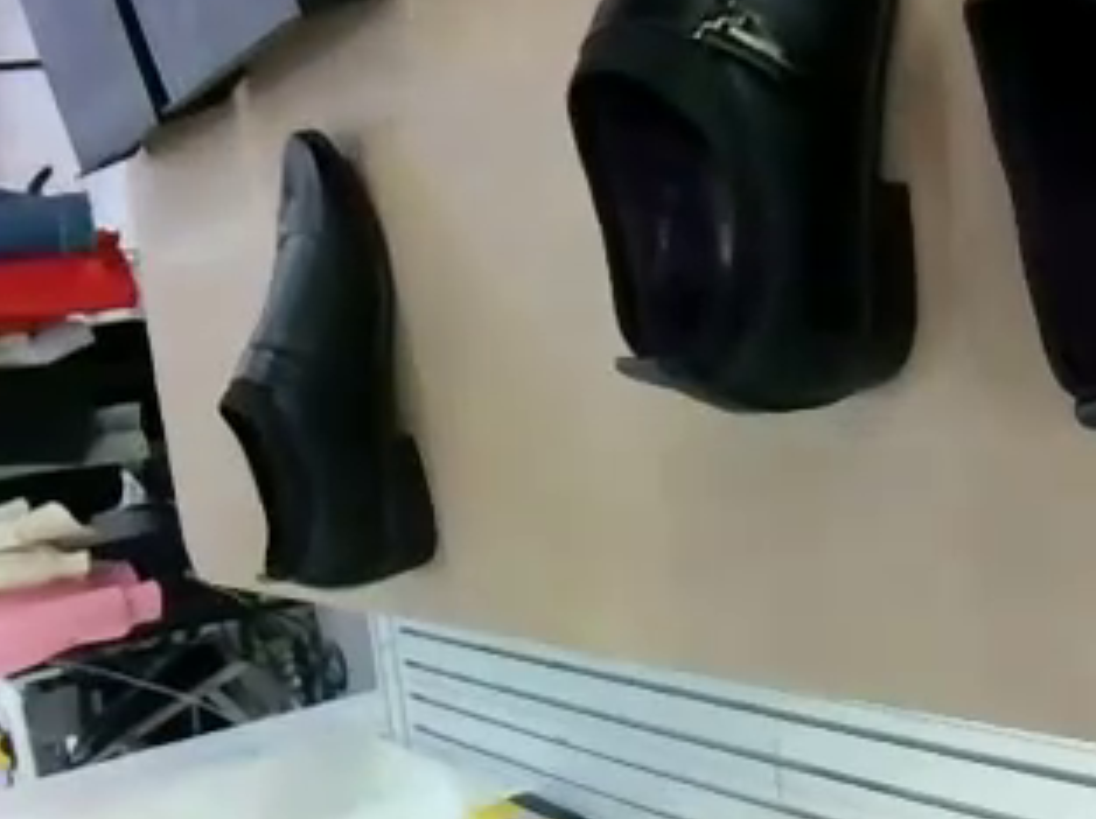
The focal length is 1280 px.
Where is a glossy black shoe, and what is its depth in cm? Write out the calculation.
Pixel: (309, 404)
Endpoints: (282, 205), (350, 587)
Span in pixels = sqrt((350 - 282)**2 + (587 - 205)**2) = 388 px
Actual span ~ 23.1 cm
Distance from the camera = focal length * actual span / span in pixels = 1280 * 23.1 / 388 = 76.2 cm
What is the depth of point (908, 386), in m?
0.44
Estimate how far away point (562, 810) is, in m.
0.95
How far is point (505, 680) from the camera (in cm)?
99.1
